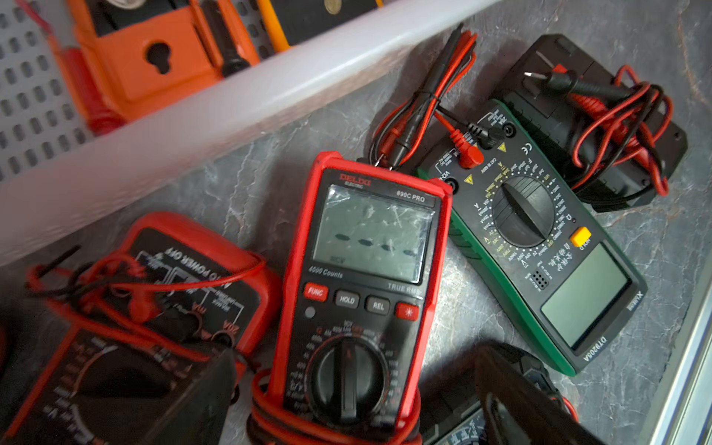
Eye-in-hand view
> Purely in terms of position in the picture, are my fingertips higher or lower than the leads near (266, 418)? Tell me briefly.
The fingertips are higher in the picture.
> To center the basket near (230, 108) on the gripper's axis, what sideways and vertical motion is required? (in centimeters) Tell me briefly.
It's 3.3 cm to the left and 8.3 cm up.
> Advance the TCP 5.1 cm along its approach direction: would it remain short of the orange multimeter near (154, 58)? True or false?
true
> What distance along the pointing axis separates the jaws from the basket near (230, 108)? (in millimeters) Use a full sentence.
Depth-wise, along the approach, the basket near (230, 108) lies in front of the fingers by 11 mm.
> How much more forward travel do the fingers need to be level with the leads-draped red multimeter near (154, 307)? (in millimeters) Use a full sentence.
Measured along the approach axis, the fingertips are short of the leads-draped red multimeter near (154, 307) by 26 mm.
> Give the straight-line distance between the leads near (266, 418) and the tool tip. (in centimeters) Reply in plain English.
Straight-line range from the fingertips to the leads near (266, 418): 5.6 cm.
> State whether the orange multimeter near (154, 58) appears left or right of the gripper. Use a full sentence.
In the photo, the orange multimeter near (154, 58) is found to the left of the gripper.
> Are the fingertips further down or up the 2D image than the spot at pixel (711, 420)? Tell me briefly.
In the 2D image, the fingertips appear further up.
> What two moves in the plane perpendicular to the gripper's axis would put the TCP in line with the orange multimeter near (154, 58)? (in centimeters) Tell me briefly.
Shift 9.1 cm to the left and 9.9 cm up.
